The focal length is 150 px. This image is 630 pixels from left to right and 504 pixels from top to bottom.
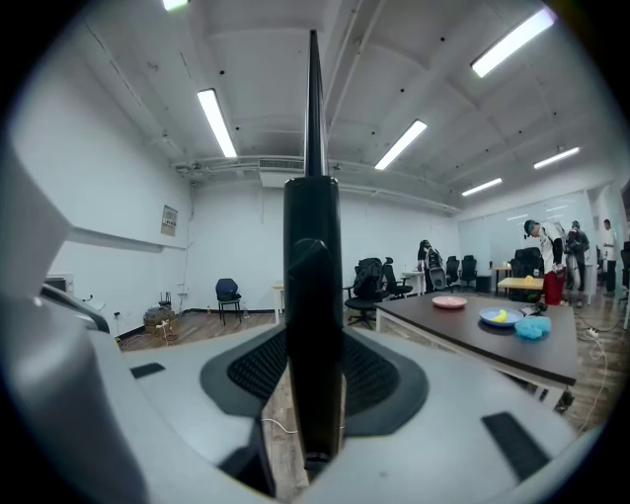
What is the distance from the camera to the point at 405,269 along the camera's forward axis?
3.577m

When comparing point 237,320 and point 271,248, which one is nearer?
point 237,320

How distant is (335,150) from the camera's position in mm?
2920

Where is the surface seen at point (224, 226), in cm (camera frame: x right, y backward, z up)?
(-198.9, -297.8, 55.4)

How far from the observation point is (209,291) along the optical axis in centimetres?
280.2

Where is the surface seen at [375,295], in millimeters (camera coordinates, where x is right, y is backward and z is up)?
(1012, -2327, -735)

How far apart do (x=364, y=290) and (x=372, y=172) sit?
9.780ft

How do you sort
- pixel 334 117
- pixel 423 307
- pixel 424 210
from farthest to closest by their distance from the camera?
pixel 424 210, pixel 334 117, pixel 423 307

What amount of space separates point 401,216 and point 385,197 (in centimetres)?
72.0

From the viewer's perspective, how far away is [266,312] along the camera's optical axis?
2994 millimetres

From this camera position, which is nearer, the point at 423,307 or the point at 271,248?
the point at 423,307

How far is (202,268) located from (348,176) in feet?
12.941

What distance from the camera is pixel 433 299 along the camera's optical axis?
952mm

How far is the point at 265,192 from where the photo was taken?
10.459 feet

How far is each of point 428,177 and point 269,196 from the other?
4.649 meters

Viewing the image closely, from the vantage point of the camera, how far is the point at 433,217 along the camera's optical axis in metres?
3.901

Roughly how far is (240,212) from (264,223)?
0.602m

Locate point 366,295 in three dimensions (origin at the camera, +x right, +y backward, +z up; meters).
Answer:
(0.890, -2.426, -0.757)

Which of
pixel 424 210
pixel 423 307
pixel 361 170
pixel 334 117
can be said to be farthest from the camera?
pixel 424 210

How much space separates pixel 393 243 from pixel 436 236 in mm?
1812

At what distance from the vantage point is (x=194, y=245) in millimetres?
2803

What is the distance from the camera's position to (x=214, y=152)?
91.99 inches

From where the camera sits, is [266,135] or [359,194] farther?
[359,194]
